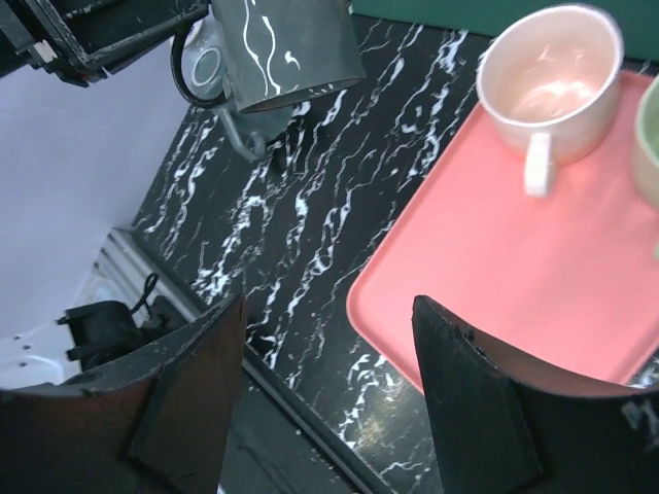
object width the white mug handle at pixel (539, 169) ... 1.8 cm.
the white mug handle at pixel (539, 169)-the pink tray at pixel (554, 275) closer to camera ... The white mug handle.
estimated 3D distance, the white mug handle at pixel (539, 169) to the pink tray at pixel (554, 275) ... 9.8 cm.
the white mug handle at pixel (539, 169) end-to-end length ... 4.3 cm.
